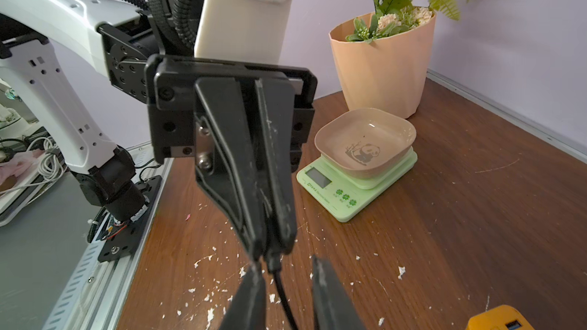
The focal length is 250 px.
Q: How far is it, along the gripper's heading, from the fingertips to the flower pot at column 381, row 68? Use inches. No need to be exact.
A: 15 in forward.
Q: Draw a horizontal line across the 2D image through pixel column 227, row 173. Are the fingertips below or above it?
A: In the 2D image, the fingertips are below pixel column 227, row 173.
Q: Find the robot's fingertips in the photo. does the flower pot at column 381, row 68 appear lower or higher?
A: In the photo, the flower pot at column 381, row 68 appears higher than the robot's fingertips.
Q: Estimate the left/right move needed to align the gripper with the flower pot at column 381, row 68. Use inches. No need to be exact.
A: It's 7 in right.
